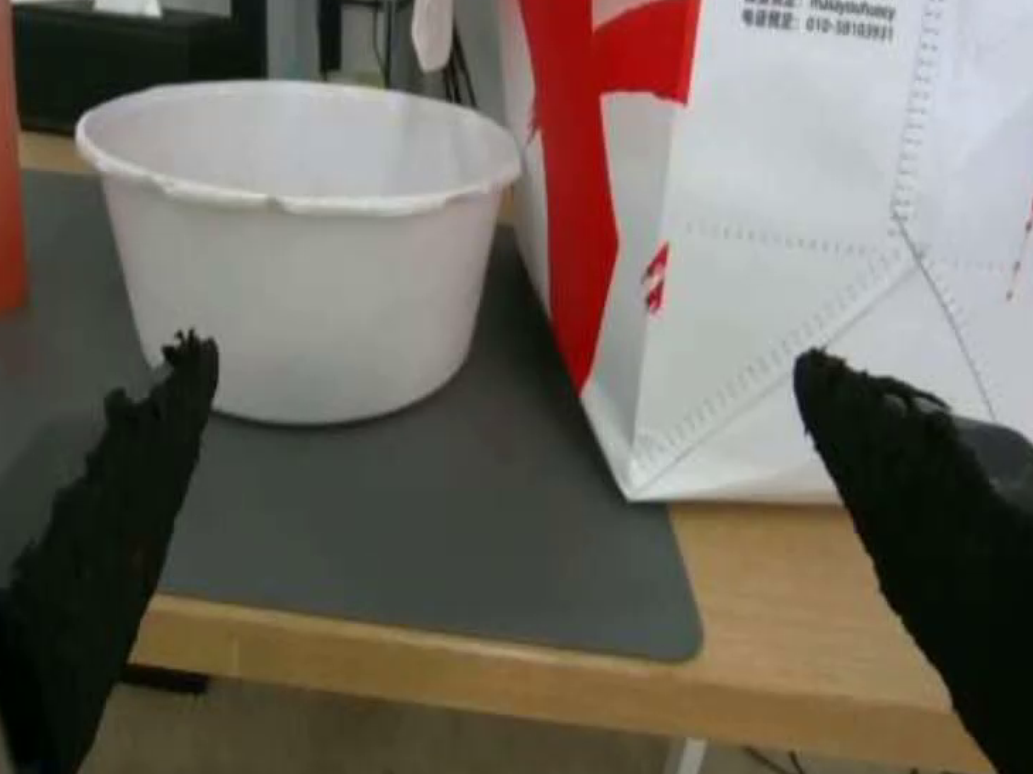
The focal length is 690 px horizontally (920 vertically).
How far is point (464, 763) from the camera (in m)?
1.122
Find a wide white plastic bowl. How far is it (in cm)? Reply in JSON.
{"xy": [306, 224], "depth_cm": 28.8}
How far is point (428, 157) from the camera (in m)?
0.474
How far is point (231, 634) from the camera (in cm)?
25.6
